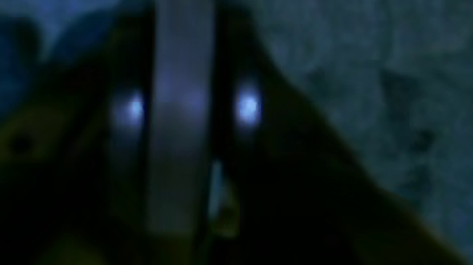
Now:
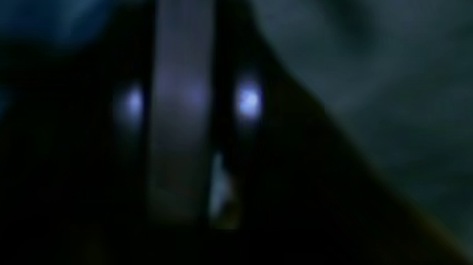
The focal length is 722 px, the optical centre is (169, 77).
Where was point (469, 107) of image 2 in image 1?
out of view
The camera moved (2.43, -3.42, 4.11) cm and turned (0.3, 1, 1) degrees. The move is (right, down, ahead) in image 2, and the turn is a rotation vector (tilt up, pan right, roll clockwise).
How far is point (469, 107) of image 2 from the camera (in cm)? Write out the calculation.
In image 1: out of view, so can't triangulate
Depth ≈ 16.1 cm
